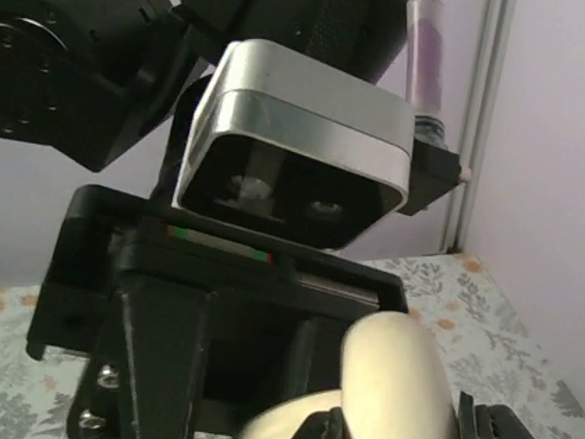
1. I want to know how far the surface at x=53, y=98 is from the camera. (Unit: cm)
22.8 cm.
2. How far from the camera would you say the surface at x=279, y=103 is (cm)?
12.0 cm.
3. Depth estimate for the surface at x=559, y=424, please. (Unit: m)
0.599 m.
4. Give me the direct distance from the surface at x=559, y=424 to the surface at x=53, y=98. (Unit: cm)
58.4 cm.
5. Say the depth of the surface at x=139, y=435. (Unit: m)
0.133 m.
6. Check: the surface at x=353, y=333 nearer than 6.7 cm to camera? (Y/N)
N.
